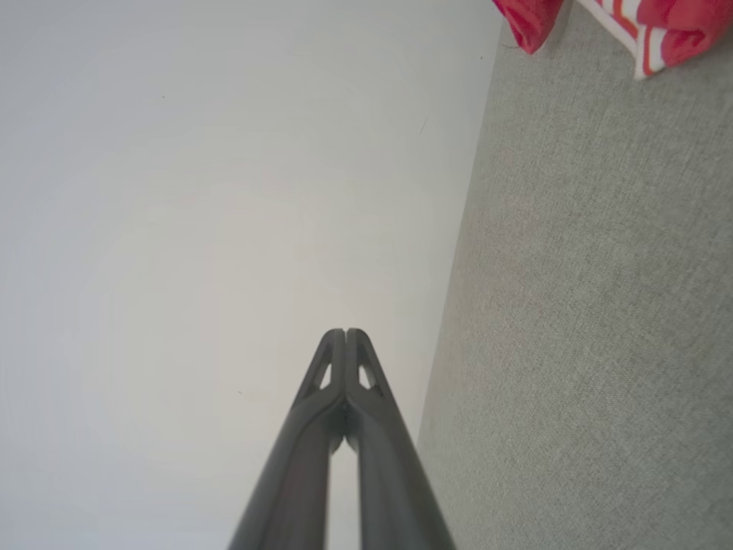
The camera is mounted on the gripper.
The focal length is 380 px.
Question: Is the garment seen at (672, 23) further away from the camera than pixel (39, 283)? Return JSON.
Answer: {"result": false}

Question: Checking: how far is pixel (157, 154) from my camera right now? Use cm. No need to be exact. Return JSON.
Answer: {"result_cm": 42}

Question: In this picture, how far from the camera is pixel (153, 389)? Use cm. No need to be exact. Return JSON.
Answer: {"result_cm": 55}

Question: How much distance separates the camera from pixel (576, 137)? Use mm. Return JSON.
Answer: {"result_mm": 197}

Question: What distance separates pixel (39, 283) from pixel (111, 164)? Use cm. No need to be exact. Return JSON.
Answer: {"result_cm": 19}

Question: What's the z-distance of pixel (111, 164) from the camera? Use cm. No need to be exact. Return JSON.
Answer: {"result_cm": 42}

